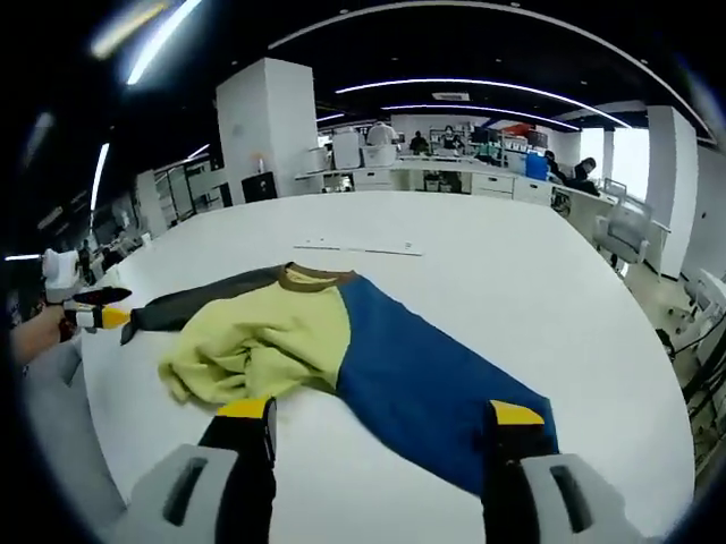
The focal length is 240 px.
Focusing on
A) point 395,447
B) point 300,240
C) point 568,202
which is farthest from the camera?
point 568,202

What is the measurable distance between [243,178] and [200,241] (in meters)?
2.46

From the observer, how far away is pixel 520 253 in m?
0.41

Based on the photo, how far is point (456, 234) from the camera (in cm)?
50.1

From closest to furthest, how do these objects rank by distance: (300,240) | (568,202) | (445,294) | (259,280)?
(445,294)
(259,280)
(300,240)
(568,202)

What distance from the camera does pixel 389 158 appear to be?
216.0 centimetres

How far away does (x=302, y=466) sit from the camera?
145 mm

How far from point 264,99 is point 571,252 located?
313.3cm

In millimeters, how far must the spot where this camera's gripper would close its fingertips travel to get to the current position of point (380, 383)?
80

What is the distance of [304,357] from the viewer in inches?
8.19

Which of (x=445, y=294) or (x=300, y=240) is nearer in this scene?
(x=445, y=294)

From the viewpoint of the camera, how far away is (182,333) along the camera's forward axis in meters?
0.23

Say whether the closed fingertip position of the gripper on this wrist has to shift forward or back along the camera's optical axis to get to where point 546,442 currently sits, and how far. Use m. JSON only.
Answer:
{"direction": "back", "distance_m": 0.071}

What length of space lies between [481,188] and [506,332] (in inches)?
81.78

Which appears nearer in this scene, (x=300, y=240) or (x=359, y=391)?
(x=359, y=391)

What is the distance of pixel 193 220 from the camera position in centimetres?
122.8

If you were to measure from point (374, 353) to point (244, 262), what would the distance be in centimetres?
40.4

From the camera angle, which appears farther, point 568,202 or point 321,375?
point 568,202

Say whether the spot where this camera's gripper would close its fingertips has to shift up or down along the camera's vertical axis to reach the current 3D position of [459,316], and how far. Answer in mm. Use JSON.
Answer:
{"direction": "up", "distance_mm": 25}

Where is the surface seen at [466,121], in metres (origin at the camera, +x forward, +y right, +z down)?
(5.053, 2.553, -4.723)

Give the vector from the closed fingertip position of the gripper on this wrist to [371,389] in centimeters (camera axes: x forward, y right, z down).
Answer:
(7.1, -1.4, 3.1)

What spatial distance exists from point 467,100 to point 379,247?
6774mm

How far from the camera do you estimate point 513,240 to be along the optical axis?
45.7 centimetres

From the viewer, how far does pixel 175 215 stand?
13.846 ft

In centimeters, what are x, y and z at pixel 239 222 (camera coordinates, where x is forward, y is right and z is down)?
(83.0, -54.5, -28.0)

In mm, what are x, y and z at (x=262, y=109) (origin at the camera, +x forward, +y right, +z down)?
(1966, -1313, -2141)

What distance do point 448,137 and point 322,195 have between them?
5469 mm
